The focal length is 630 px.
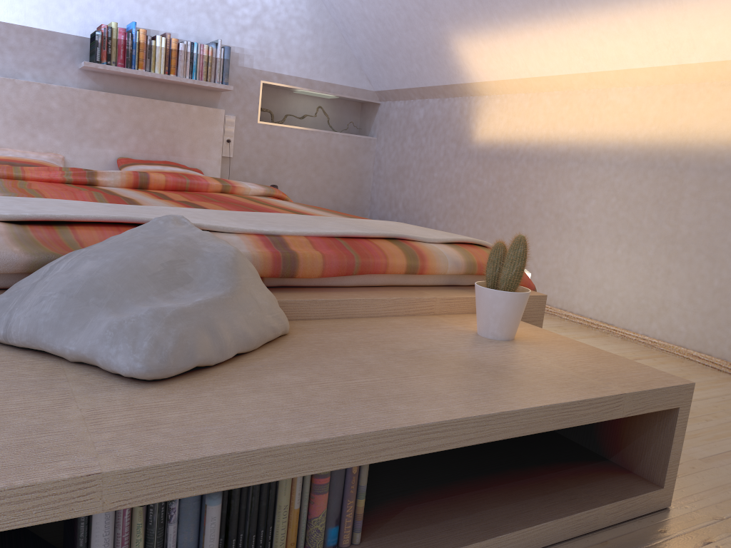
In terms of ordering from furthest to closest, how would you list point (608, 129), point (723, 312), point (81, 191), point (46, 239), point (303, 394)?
point (608, 129) > point (723, 312) > point (81, 191) > point (46, 239) > point (303, 394)

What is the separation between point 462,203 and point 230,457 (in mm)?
3546

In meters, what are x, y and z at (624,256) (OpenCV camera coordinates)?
(1.30, -0.09, 3.17)

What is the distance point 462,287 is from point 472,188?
2236 millimetres

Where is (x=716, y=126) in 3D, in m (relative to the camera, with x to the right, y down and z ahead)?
(1.54, -0.65, 2.78)

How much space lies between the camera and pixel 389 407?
3.53 ft

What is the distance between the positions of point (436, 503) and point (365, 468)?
10.7 inches

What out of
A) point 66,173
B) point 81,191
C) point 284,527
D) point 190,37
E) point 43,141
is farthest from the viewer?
point 190,37

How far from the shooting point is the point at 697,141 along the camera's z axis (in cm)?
286

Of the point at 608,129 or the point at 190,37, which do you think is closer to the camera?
the point at 608,129

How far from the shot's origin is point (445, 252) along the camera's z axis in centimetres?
196

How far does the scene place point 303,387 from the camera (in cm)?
113

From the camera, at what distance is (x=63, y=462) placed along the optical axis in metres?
0.78

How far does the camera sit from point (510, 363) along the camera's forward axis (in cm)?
142

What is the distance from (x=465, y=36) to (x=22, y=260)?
10.2ft

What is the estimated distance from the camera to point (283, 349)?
52.7 inches

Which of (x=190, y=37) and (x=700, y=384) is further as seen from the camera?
(x=190, y=37)

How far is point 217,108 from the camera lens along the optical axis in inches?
173

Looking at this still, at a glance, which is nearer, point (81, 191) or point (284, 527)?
point (284, 527)

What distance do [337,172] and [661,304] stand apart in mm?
2737

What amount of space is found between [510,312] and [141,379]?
2.98 feet

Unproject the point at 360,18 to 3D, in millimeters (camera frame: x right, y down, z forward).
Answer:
(-38, -1795, 4453)

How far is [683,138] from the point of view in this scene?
2.91 m
